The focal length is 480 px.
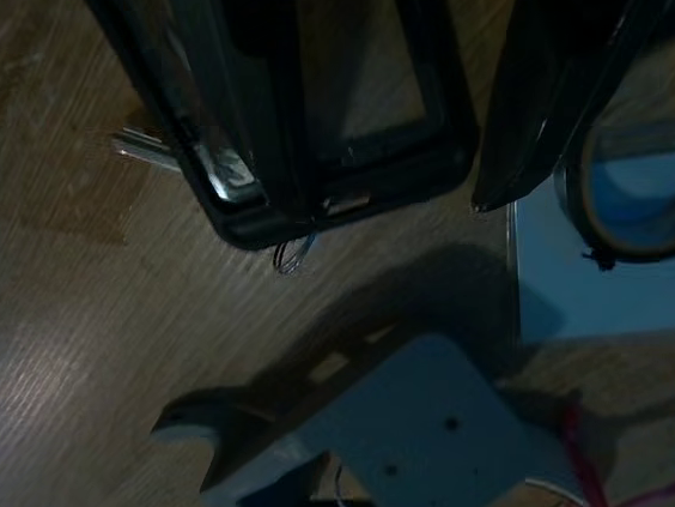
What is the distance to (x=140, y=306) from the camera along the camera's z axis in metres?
0.15

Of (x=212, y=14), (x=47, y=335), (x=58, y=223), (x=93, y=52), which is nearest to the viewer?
(x=212, y=14)

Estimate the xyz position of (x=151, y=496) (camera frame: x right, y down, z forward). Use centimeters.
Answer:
(-8.3, 10.9, 20.9)

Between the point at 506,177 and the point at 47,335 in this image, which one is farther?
the point at 47,335

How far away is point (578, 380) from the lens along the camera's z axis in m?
0.14

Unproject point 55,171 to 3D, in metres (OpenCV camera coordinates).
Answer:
(-0.075, -0.022, 0.129)

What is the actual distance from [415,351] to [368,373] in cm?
1.3

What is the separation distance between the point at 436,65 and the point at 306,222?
0.05 m

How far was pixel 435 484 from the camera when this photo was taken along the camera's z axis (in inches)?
4.54

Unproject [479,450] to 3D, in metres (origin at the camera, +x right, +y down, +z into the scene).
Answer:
(0.035, 0.049, 0.114)

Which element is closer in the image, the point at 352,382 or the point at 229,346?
the point at 352,382

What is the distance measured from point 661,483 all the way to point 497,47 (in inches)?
6.66

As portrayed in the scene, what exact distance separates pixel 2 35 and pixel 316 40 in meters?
0.07

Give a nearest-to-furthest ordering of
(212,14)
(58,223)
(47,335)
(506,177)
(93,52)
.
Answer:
(212,14) < (506,177) < (93,52) < (58,223) < (47,335)

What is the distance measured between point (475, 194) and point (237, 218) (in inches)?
2.31

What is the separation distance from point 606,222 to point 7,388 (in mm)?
210

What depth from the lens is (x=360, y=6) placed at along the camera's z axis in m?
0.10

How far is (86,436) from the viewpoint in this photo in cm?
19.1

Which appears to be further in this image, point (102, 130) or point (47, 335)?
point (47, 335)

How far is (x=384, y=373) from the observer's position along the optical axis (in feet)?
0.38

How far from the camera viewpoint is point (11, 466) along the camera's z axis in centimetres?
20.9

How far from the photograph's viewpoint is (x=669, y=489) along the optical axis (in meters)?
0.14

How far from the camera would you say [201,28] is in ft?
0.22
